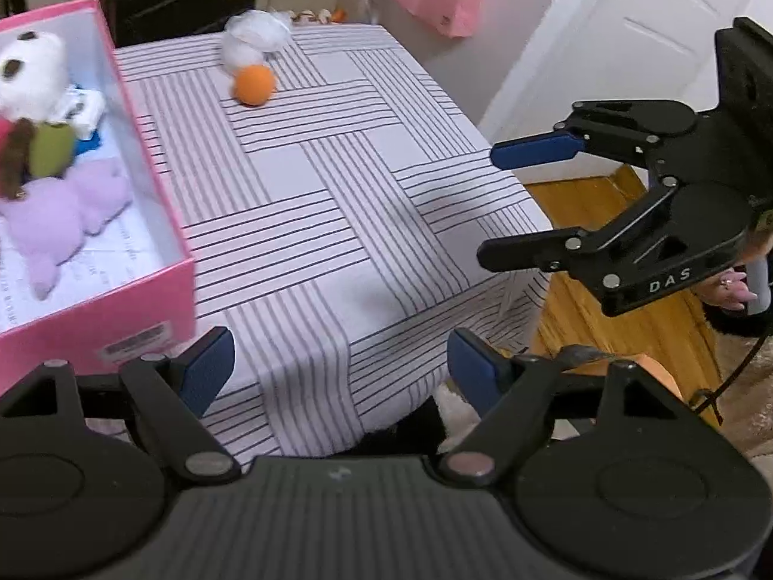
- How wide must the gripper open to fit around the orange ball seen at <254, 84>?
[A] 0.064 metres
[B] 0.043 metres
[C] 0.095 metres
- B
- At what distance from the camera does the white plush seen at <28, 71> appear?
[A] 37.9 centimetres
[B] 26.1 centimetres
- B
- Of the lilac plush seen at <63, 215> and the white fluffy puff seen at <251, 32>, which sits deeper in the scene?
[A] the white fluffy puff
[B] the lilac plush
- A
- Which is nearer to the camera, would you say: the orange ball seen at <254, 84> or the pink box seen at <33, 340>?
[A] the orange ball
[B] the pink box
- B
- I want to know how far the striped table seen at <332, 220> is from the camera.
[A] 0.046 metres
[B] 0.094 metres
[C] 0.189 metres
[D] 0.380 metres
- D
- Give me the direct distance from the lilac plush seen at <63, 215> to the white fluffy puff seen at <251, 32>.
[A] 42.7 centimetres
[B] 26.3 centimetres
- B
